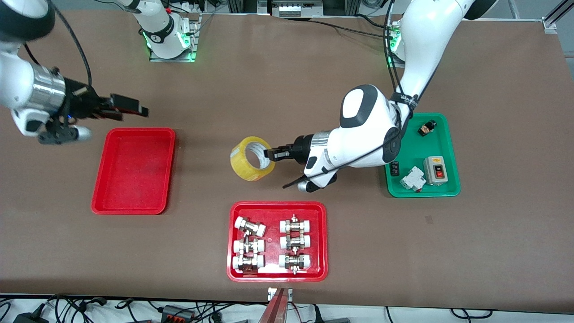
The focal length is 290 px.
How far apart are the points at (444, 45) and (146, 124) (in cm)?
104.8
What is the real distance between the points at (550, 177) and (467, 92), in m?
0.44
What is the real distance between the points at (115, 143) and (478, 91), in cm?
148.2
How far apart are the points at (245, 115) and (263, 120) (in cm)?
7.4
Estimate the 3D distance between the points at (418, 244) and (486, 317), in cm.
29.8
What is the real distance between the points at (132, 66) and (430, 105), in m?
1.26
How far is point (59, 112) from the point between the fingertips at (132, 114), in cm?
18.3
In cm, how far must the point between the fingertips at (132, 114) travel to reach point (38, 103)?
21.4
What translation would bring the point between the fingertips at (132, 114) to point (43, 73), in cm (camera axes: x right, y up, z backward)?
-4.8, 3.9, 20.5
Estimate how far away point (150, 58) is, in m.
1.28
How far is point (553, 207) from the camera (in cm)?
106.0
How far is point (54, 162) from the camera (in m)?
1.12
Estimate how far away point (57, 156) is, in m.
1.13
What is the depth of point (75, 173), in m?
1.11
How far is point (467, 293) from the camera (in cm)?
96.9
